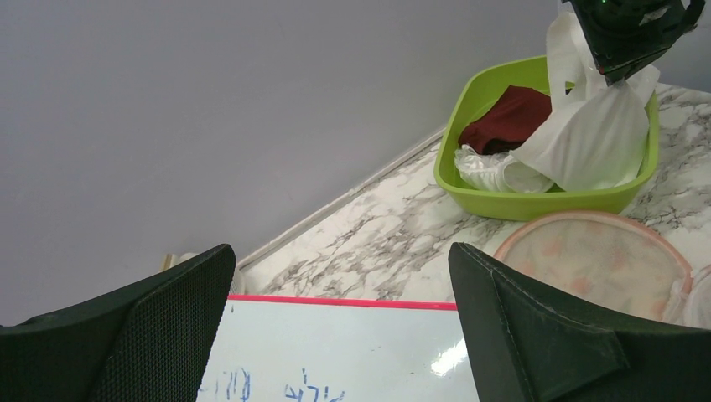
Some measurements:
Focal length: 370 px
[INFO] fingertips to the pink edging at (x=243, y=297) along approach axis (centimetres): 9.2
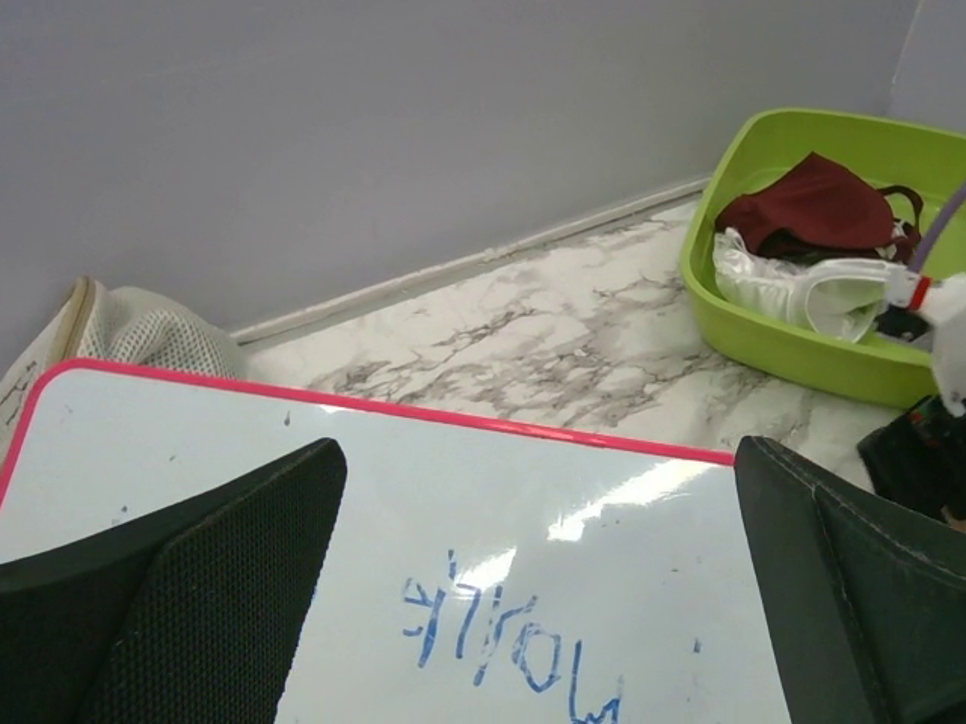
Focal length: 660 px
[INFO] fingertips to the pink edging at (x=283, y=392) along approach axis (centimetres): 12.3
